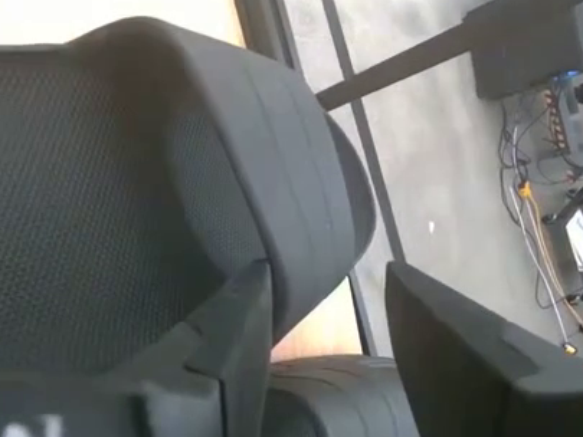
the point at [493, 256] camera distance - 219 centimetres.
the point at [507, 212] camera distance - 236 centimetres.
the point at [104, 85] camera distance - 12 centimetres.
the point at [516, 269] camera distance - 233 centimetres.
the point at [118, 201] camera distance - 12 centimetres.
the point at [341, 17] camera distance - 172 centimetres.
